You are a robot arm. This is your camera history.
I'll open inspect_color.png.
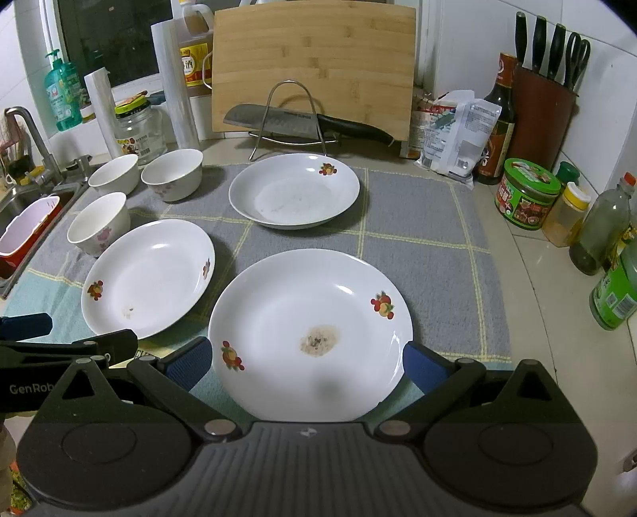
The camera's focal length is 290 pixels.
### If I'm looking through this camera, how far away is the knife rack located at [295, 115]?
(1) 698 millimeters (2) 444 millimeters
2

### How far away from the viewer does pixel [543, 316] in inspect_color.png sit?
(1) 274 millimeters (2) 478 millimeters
1

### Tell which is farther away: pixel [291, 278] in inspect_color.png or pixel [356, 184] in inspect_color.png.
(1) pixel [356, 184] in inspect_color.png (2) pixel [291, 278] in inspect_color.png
1

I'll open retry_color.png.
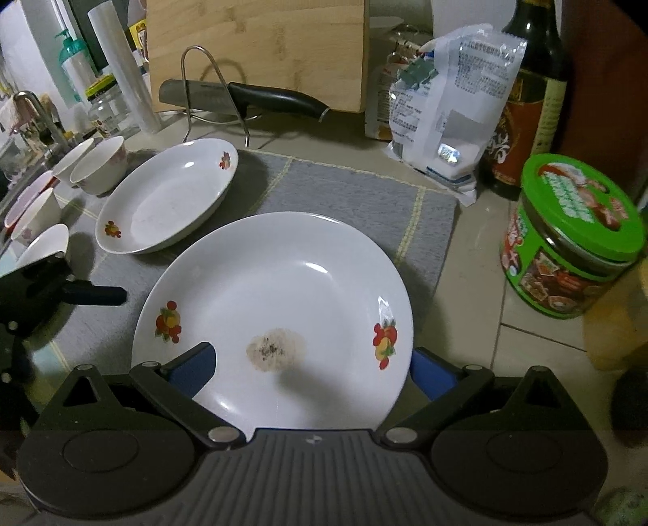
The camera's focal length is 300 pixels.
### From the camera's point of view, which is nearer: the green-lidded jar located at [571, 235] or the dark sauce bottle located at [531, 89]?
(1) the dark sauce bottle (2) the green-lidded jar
2

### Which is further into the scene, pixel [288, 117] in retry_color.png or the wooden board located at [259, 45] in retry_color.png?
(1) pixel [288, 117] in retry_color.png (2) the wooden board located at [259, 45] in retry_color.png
1

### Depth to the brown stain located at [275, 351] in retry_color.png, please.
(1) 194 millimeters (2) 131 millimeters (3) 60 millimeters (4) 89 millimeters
1

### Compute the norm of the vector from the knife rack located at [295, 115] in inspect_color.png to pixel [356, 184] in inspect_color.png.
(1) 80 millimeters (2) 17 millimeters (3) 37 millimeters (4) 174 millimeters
4

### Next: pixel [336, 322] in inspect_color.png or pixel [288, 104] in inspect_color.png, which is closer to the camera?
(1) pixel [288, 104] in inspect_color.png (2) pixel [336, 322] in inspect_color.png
2

